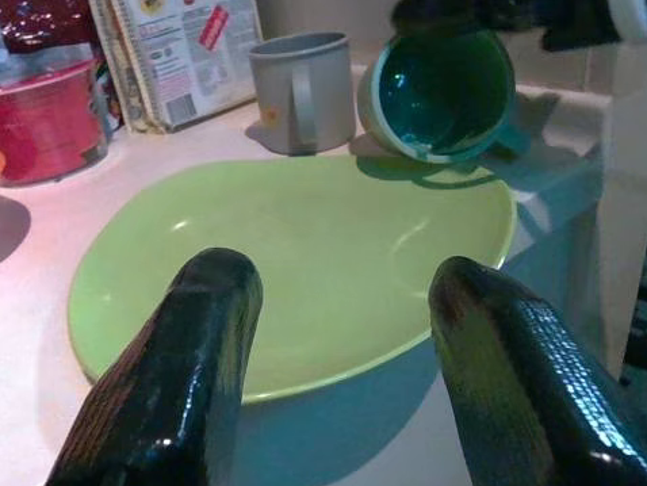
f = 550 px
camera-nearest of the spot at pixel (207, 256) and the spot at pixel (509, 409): the spot at pixel (509, 409)
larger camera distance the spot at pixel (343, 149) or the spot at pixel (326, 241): the spot at pixel (343, 149)
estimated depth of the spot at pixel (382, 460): 351 mm
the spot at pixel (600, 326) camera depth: 479 mm
